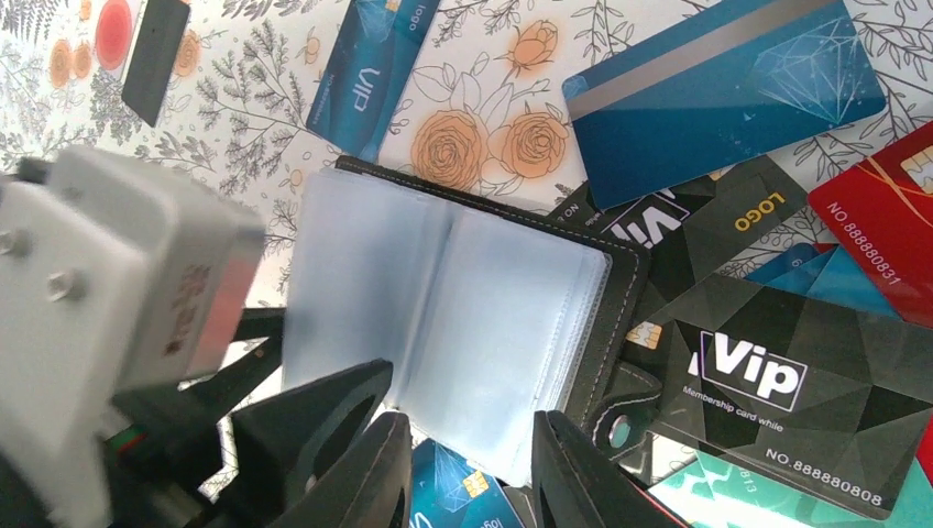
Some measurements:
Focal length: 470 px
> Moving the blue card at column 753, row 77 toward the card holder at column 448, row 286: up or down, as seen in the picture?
Down.
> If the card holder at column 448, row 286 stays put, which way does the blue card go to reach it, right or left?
Left.
